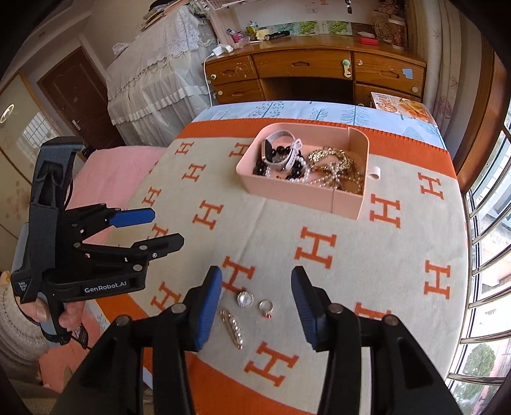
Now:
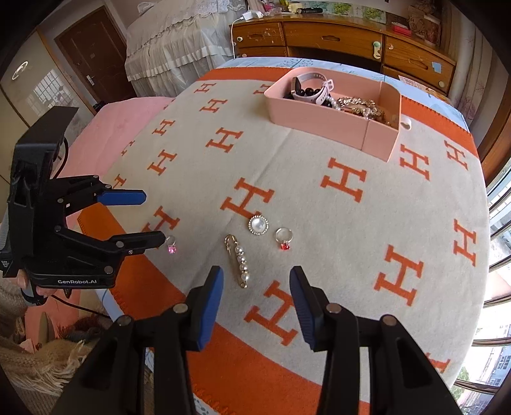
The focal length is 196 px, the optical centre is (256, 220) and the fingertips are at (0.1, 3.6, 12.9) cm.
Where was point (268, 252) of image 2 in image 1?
[256, 320]
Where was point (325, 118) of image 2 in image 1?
[294, 191]
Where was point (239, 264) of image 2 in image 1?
[234, 332]
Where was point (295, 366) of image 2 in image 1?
[286, 401]
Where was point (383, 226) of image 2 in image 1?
[351, 287]
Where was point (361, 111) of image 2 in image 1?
[330, 169]
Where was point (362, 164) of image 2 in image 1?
[332, 229]
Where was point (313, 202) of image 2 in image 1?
[288, 274]
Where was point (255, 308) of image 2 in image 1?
[250, 362]
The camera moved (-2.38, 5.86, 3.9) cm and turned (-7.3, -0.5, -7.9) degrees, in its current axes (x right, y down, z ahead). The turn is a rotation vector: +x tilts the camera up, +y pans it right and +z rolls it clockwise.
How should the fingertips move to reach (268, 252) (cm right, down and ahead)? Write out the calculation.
Same point in image 1: (256, 320)
Lens distortion: too large to triangulate
Depth by eye ≈ 17.8 cm
Right of the camera = (x - centre x) × depth / focal length = (268 - 256) × 17.8 / 196 = 1.1 cm
Down from the camera = (y - centre y) × depth / focal length = (252 - 220) × 17.8 / 196 = 2.9 cm
From the fingertips = (right, down, depth) - fingertips = (1.1, 2.9, 17.8) - (0.1, 3.6, 12.9) = (1.0, -0.7, 4.9) cm
Between the fingers? no
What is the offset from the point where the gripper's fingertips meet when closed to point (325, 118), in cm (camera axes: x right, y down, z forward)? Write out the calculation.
Same point in image 1: (294, 191)
Lens distortion: too large to triangulate
Depth by eye ≈ 19.6 cm
Right of the camera ≈ 8.0 cm
Down from the camera ≈ -11.8 cm
From the fingertips = (right, down, depth) - fingertips = (8.0, -11.8, 19.6) - (0.1, 3.6, 12.9) = (7.9, -15.4, 6.7) cm
Between the fingers? no
